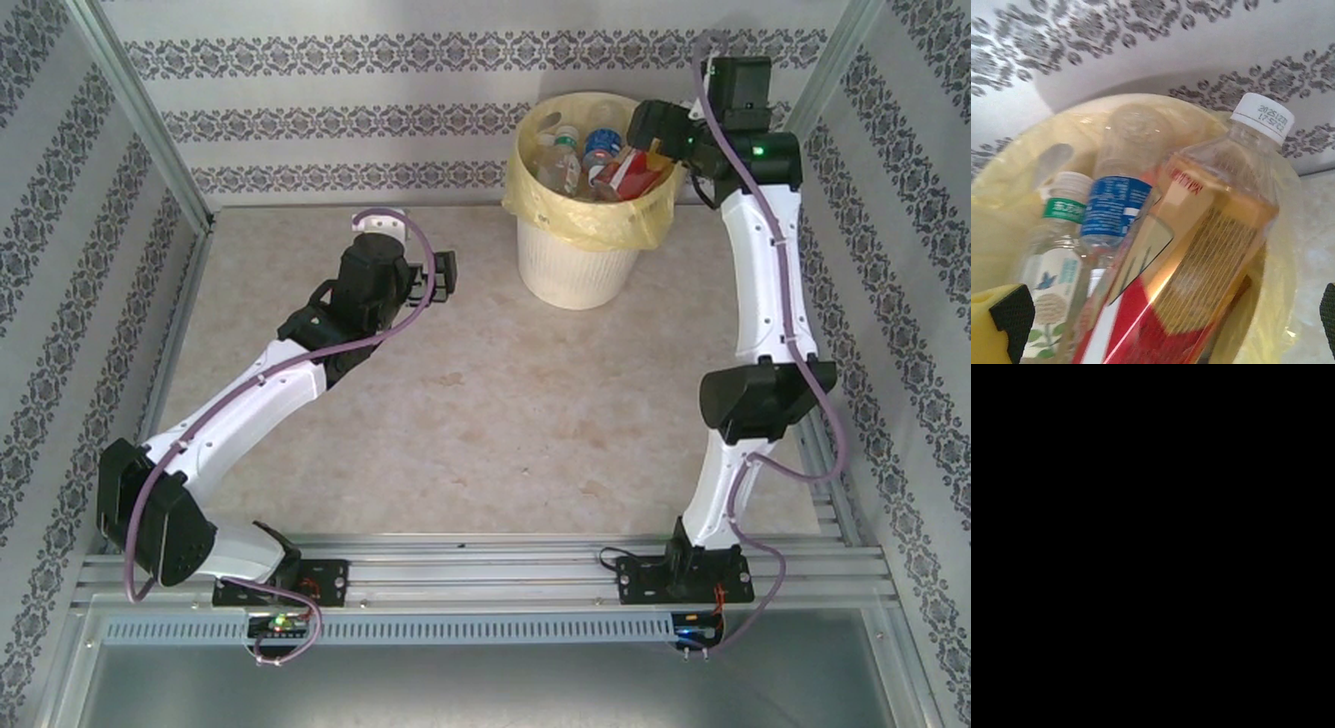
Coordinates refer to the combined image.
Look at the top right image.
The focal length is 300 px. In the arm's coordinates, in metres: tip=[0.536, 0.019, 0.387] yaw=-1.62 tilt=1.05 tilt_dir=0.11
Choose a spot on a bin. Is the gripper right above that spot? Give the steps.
Bin: pixel (994, 220)
Going straight down, the gripper lands at: (1221, 332)
Error right in the image ≈ -0.204 m
Error up in the image ≈ 0.103 m
Image right, in the arm's axes = (cos(yaw), sin(yaw)) = (cos(-1.62), sin(-1.62)) = (-0.049, -0.999)
Image up, in the arm's axes = (-sin(yaw), cos(yaw)) = (0.999, -0.049)
Move = error right × image right + error up × image up = -0.204 × (-0.049, -0.999) + 0.103 × (0.999, -0.049) = (0.113, 0.199) m
New position = tip + move = (0.536, 0.019) + (0.113, 0.199) = (0.649, 0.218) m
Length of the move = √(0.113² + 0.199²) = 0.229 m
Lined up (within 0.02 m)? 0.229 ≥ 0.02, so no
